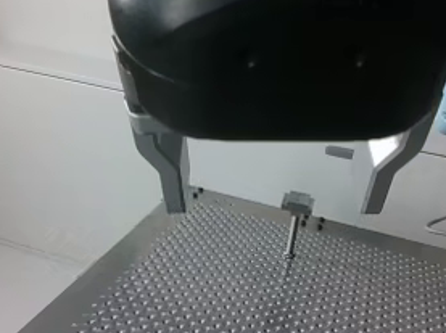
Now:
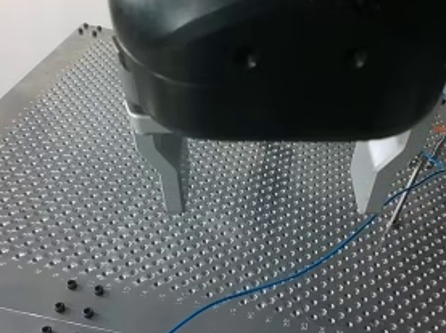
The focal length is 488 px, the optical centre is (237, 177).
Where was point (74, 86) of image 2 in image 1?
[167, 259]
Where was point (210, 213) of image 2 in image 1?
out of view
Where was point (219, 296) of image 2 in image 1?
out of view
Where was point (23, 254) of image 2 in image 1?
out of view
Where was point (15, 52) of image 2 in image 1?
[109, 199]
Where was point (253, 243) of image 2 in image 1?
out of view
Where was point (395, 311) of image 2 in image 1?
out of view
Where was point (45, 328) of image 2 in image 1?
out of view
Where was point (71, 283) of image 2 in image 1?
out of view
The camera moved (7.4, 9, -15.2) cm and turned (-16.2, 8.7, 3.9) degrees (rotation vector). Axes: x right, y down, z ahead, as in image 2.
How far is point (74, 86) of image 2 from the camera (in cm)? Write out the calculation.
In image 1: (167, 259)
Lens distortion: small
With the camera's turn undone = (167, 259) rotated by (16.2, -8.7, -3.9) degrees = (91, 128)
Shift in y = 128 - 86 = 42 px
Pixels from centre = 128 - 177 = -49 px
Depth = (focal length × move down - pixels from centre × move ahead) / shift = (488 × 9 - (-49) × (-15.2)) / 42 = (4392 - 744.8) / 42 = 3647.2 / 42 = 86.8 cm
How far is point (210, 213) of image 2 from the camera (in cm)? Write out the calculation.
In image 1: out of view, so can't triangulate
Depth ≈ 65.6 cm
